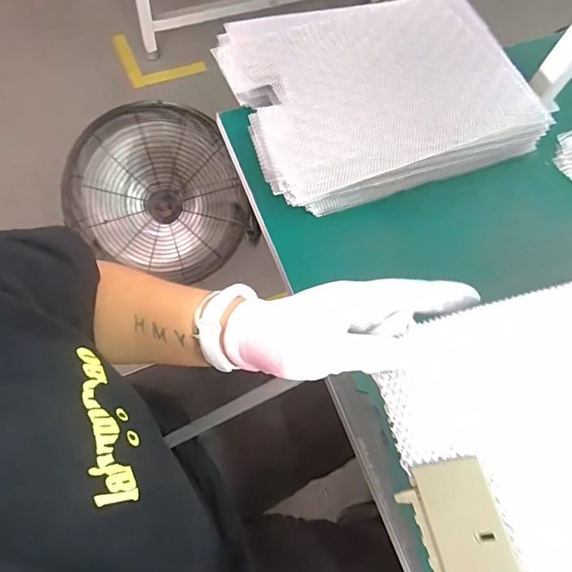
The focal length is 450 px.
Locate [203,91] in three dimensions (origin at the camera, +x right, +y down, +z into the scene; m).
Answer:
(-0.305, -0.715, 1.655)

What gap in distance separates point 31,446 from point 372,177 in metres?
0.432

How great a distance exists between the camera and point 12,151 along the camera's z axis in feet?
5.626

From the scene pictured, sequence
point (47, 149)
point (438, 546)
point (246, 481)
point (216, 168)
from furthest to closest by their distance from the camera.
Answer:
point (47, 149) → point (216, 168) → point (246, 481) → point (438, 546)

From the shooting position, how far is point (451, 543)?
273 mm

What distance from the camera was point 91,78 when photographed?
65.38 inches

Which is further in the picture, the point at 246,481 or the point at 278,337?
the point at 246,481

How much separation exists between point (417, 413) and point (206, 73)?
5.346 feet

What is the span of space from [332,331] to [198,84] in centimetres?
157.5

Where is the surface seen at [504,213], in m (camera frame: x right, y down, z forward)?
(0.282, -0.094, 0.611)

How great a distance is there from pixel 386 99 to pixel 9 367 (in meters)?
0.503

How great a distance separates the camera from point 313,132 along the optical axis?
0.525 metres

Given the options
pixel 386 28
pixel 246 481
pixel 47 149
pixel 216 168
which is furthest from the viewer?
pixel 47 149

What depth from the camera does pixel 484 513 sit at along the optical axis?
0.876 ft

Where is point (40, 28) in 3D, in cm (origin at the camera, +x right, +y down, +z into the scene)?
(-92.4, -96.8, 165.0)

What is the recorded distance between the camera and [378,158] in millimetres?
529

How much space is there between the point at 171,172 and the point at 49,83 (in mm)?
987

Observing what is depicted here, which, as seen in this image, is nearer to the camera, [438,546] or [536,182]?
[438,546]

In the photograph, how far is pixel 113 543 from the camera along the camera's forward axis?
24.4 cm

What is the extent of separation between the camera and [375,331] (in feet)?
1.023

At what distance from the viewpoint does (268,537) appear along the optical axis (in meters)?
0.603

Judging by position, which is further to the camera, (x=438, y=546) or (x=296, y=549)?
(x=296, y=549)

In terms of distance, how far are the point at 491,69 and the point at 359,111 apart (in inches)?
7.64
